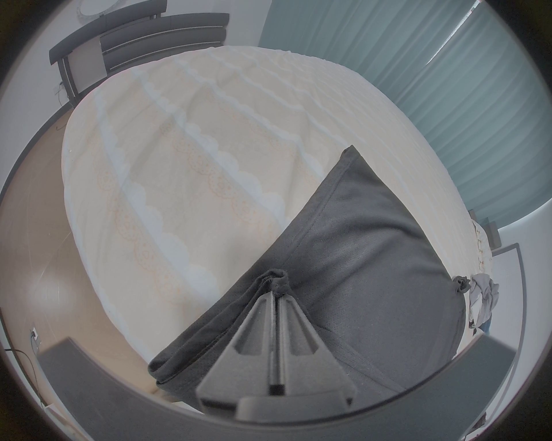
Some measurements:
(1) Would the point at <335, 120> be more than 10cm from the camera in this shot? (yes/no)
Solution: Yes.
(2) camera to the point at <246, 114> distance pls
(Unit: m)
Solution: 0.157
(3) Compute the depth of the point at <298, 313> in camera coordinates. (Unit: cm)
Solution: 6.7
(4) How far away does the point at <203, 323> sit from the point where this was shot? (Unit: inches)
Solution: 3.1
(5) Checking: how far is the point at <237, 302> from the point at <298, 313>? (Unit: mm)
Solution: 43
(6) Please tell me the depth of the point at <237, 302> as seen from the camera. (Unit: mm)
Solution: 88
